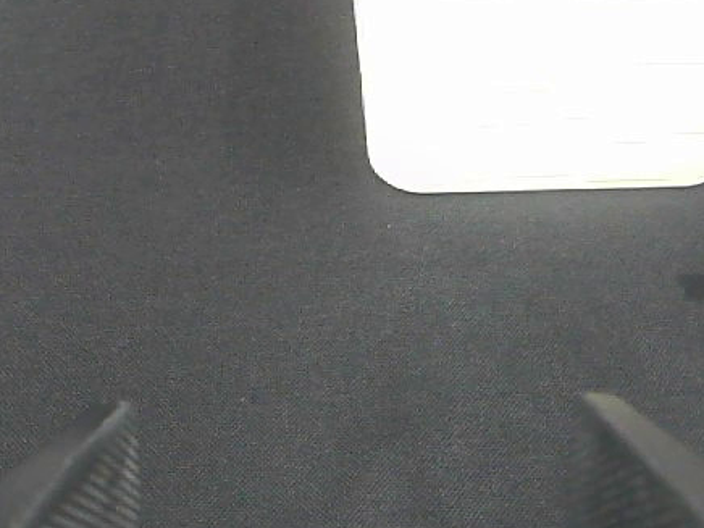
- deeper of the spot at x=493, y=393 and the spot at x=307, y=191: the spot at x=307, y=191
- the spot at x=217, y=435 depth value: 0.388m
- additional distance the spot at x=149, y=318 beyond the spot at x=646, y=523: 0.328m
